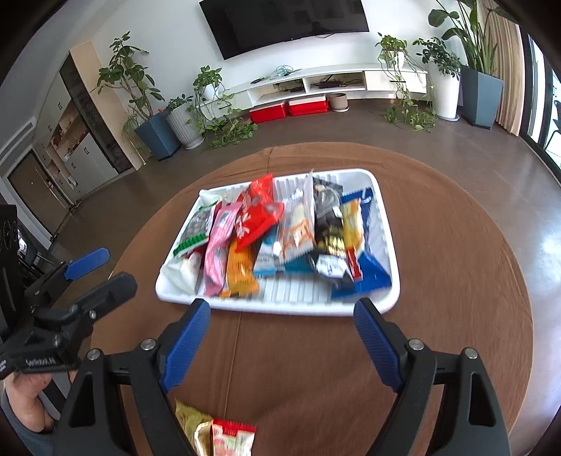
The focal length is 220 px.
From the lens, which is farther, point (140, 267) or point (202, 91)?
point (202, 91)

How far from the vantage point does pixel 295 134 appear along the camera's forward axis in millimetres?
1417

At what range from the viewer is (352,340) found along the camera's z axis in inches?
6.45

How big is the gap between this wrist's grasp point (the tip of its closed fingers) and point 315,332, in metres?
0.071

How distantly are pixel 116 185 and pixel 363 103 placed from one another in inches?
120.02

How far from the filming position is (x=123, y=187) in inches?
79.06

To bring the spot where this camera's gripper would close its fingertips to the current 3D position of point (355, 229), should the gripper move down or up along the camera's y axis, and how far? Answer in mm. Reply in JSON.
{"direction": "up", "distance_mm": 49}

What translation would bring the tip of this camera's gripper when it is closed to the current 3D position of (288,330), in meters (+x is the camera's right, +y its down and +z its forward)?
(0.004, 0.044, 0.057)

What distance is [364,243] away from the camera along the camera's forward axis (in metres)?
0.183

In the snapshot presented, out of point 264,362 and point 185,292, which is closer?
point 264,362

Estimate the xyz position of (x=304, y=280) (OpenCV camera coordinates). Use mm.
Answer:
(22, 37, 209)

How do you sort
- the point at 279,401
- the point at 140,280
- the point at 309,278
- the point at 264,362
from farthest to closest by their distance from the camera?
1. the point at 140,280
2. the point at 309,278
3. the point at 264,362
4. the point at 279,401

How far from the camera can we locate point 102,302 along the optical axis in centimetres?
8.4

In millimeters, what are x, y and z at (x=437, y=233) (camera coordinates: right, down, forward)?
(176, -11, 198)

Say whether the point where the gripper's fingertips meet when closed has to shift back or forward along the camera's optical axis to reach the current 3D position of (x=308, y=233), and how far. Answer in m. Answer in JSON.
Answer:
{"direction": "forward", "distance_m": 0.052}

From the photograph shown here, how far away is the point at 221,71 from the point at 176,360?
218.0cm

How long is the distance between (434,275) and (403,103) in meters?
1.671

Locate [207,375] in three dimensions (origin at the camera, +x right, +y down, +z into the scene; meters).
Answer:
(-0.074, 0.131, 0.175)

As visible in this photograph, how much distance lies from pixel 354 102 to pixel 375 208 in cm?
188.9

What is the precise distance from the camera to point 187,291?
226 millimetres

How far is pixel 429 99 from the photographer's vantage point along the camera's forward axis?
1155mm

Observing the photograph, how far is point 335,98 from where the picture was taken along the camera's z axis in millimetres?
1430

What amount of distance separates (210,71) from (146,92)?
760 mm

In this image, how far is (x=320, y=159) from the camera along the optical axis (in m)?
0.334

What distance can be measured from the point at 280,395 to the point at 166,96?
2.431 meters

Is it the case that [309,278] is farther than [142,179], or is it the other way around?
[142,179]

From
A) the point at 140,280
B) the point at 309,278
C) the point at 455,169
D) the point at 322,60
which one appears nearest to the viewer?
the point at 309,278
